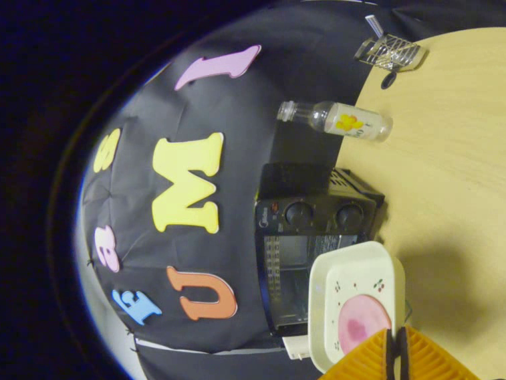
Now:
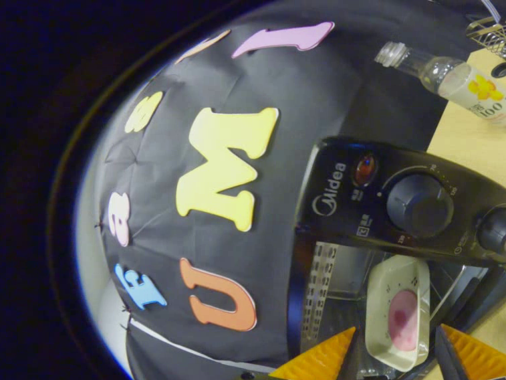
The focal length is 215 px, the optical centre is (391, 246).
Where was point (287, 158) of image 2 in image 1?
[236, 172]
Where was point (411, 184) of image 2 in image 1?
[294, 209]
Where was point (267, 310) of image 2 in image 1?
[243, 292]
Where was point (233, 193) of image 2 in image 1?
[200, 205]
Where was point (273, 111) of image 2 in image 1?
[219, 135]
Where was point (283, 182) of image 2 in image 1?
[237, 190]
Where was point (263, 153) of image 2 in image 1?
[217, 171]
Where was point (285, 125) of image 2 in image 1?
[230, 146]
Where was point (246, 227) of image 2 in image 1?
[215, 230]
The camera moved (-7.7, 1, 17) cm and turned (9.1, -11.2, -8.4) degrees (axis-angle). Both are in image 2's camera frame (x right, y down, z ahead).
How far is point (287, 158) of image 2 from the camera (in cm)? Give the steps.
Same point in image 1: (236, 172)
Lens distortion: too large to triangulate
Estimated depth ≈ 42.3 cm
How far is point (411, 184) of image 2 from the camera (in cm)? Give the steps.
Same point in image 1: (294, 209)
Lens distortion: too large to triangulate
Estimated depth ≈ 10.2 cm
